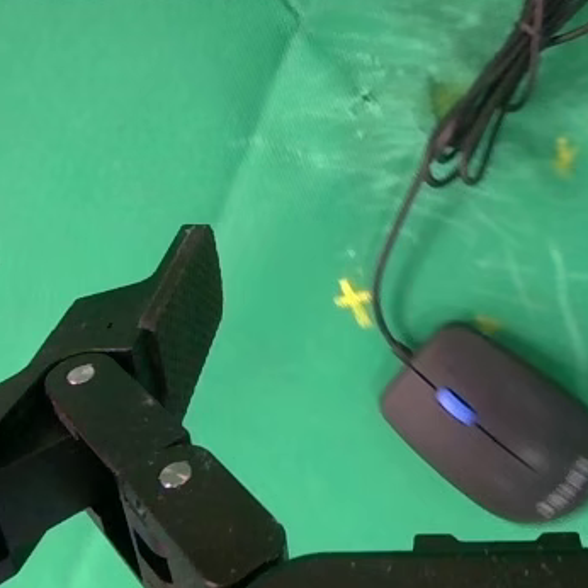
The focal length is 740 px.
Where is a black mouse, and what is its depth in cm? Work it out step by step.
Position in the image: (495, 420)
Edge pixels: (456, 487), (539, 371)
Span in pixels = sqrt((539 - 456)**2 + (487 - 371)**2) = 143 px
Real span ~ 6.1 cm
Depth = focal length * real span / span in pixels = 740 * 6.1 / 143 = 31.6 cm
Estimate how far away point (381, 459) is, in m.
0.313
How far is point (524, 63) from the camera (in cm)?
26.8
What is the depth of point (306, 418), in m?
0.301
